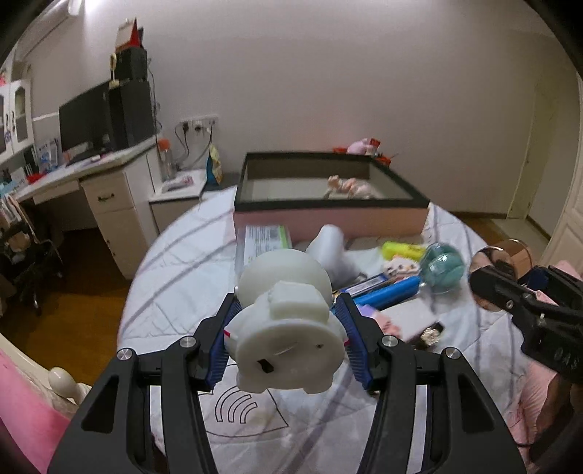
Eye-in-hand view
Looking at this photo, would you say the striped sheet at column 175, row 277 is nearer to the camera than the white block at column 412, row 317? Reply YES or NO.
NO

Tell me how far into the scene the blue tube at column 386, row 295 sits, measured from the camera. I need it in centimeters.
That's 18.2 cm.

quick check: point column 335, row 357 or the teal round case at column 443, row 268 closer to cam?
That would be point column 335, row 357.

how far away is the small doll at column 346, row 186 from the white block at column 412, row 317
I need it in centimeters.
Best guess: 22.4 cm.

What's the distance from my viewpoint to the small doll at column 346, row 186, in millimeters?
Depth: 332 mm.

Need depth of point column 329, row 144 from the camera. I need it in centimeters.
The camera is 134.4 cm from point column 329, row 144.

